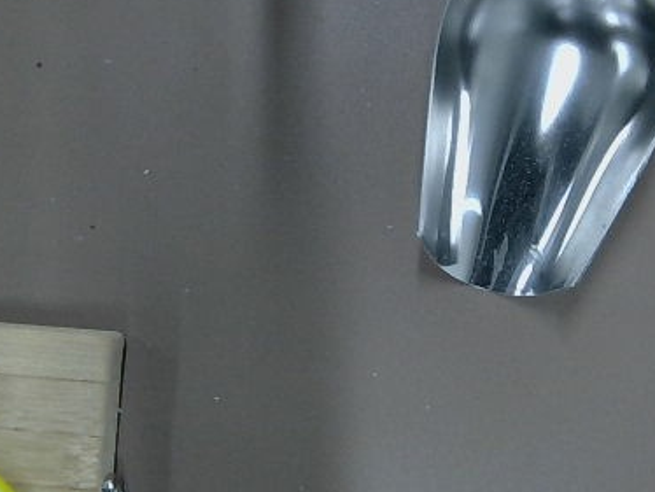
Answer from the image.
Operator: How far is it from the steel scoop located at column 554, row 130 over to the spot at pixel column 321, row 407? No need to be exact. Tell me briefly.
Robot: 0.15 m or so.
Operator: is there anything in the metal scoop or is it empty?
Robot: it looks empty
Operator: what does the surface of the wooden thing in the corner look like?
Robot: it's pale wood with fine grain lines running across it.
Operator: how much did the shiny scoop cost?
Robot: can't tell from the photo
